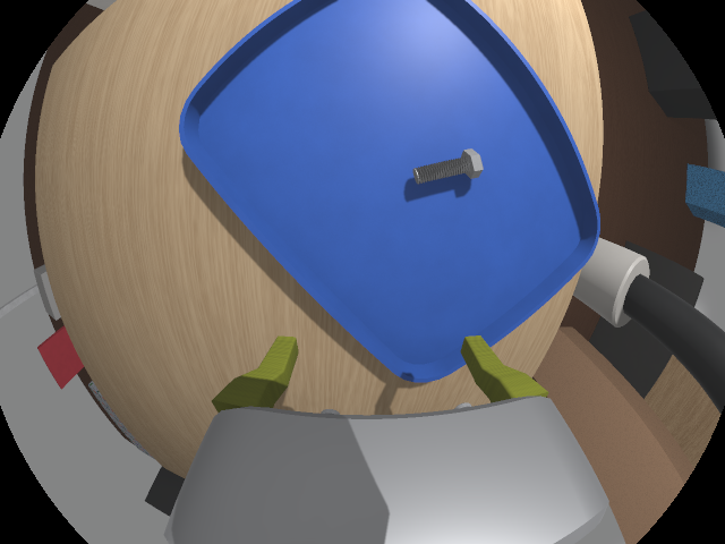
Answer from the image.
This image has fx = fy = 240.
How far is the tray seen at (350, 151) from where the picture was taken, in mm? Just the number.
129
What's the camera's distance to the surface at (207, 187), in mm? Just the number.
137
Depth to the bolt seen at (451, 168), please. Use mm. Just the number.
121
